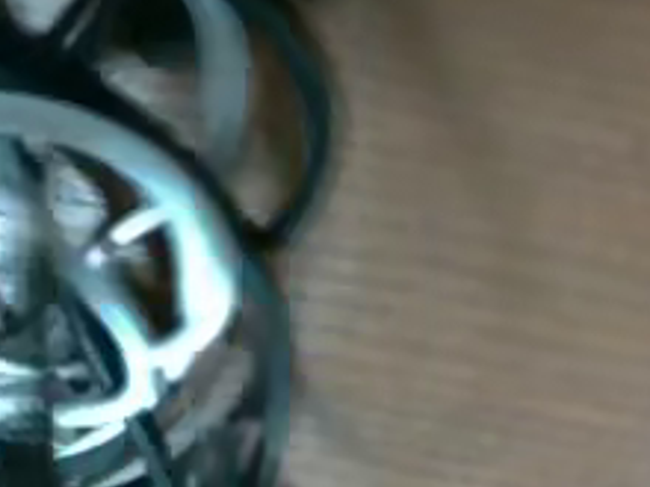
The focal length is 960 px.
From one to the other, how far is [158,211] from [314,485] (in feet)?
0.23

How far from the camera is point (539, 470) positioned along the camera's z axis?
197 mm

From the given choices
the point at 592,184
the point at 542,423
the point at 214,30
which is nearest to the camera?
the point at 214,30

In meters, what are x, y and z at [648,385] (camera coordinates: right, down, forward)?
(0.056, 0.025, 0.193)

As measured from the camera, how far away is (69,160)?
141mm

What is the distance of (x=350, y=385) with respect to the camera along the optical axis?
0.18 meters

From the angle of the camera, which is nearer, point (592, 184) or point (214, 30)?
point (214, 30)

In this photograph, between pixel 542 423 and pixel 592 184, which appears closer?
pixel 592 184

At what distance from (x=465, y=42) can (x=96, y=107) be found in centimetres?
5.7

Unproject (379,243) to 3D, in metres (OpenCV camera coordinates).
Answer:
(0.008, 0.000, 0.166)

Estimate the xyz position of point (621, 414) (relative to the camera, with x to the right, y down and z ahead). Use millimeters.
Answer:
(52, 31, 194)

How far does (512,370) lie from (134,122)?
0.09 m

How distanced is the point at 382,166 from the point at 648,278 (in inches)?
2.08

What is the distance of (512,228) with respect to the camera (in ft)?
0.56

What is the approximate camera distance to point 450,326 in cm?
17.7

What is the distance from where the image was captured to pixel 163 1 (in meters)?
0.13

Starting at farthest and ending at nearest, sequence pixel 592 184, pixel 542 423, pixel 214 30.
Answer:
pixel 542 423 > pixel 592 184 > pixel 214 30

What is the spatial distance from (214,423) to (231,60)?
0.07 meters

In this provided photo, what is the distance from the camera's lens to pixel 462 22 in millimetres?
151

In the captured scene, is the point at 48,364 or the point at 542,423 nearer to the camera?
the point at 48,364

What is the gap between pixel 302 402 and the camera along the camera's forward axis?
0.18m

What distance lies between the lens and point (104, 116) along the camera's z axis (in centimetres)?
13.2

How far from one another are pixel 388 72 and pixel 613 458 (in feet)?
0.30
